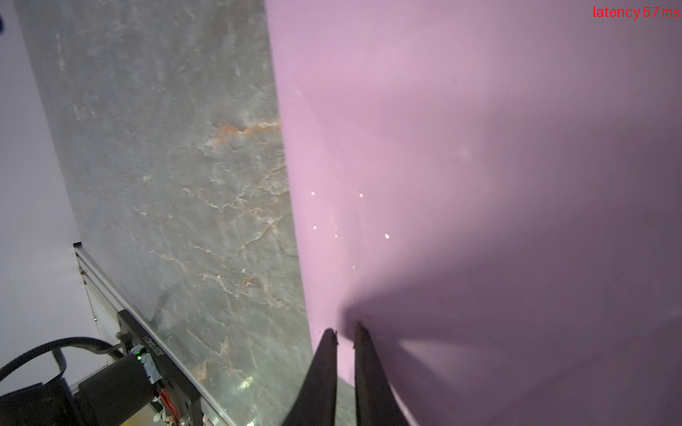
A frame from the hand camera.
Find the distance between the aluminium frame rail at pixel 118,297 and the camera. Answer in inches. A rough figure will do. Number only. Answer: 14
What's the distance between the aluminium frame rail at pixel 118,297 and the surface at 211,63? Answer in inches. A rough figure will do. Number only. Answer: 16
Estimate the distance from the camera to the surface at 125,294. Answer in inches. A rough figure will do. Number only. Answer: 13
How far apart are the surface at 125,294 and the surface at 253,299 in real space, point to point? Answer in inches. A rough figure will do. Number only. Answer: 12
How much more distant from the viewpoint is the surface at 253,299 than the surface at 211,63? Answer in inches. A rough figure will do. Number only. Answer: 1
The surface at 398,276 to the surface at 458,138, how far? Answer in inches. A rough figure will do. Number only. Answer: 2
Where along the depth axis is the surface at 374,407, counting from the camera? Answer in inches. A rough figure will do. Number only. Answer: 2
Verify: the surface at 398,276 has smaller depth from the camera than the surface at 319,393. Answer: nope
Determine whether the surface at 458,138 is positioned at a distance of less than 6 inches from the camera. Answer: yep
